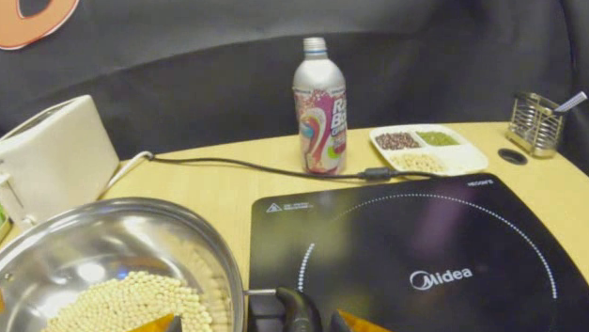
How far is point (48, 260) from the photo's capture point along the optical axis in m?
0.215

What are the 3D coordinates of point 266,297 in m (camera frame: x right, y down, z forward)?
(-0.018, 0.105, 0.195)

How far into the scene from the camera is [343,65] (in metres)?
0.606

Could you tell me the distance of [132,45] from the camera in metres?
0.514

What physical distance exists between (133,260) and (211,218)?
126 mm

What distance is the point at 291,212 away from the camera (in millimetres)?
277

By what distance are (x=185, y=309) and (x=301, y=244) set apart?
0.359 feet

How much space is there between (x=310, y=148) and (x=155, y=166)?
0.925 ft

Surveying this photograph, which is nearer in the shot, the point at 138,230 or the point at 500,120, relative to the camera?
the point at 138,230

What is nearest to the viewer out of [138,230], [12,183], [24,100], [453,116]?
[138,230]

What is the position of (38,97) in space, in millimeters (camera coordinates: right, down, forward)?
(-545, -200, 471)

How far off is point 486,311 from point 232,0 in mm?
657

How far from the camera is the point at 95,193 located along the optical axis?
0.400 metres

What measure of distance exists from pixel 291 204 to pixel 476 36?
2.232 ft

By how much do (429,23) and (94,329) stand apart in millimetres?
805

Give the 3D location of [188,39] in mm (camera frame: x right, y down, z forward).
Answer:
(-201, -300, 540)

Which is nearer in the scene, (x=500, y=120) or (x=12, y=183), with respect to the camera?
(x=12, y=183)

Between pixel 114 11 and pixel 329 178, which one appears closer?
pixel 329 178

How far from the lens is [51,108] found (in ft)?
1.374

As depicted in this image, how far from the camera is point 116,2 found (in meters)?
0.454

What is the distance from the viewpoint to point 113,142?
0.601 meters

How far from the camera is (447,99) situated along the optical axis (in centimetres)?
65.7

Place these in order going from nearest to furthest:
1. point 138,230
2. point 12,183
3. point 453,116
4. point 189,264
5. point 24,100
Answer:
point 189,264 < point 138,230 < point 12,183 < point 24,100 < point 453,116
